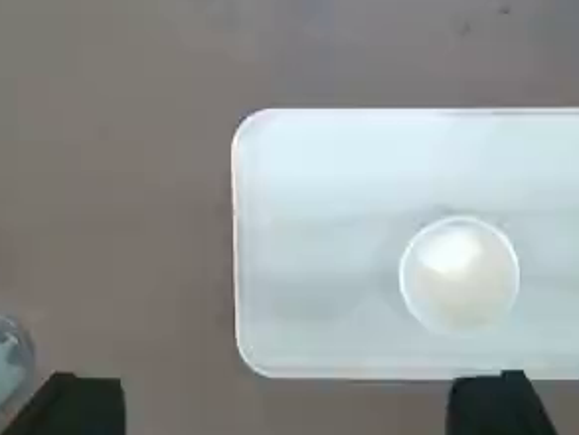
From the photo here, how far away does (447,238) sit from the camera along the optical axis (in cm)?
60.4

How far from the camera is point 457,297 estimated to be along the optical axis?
0.613m

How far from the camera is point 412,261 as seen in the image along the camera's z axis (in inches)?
24.02

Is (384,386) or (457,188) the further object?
(384,386)

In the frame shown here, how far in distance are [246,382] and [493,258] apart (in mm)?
227

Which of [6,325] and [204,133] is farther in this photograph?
[6,325]

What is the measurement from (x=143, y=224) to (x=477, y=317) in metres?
0.280

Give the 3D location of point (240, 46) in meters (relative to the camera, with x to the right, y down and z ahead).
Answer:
(-0.039, -0.136, 0.600)

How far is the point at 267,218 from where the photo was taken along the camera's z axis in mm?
619

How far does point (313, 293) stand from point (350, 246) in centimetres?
5.0

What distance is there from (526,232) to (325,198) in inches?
6.36

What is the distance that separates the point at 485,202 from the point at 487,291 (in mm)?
72

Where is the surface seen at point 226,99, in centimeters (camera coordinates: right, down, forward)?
(-5.0, -9.4, 60.9)

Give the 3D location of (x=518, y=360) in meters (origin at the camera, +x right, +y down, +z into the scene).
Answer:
(0.185, 0.115, 0.616)

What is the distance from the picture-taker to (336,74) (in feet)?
1.951

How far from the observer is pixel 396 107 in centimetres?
59.4

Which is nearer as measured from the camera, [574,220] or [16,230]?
[574,220]

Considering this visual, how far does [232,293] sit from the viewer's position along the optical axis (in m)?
0.637

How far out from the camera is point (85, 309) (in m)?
0.656

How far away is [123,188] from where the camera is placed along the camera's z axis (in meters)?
0.632

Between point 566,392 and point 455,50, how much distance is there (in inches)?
11.47
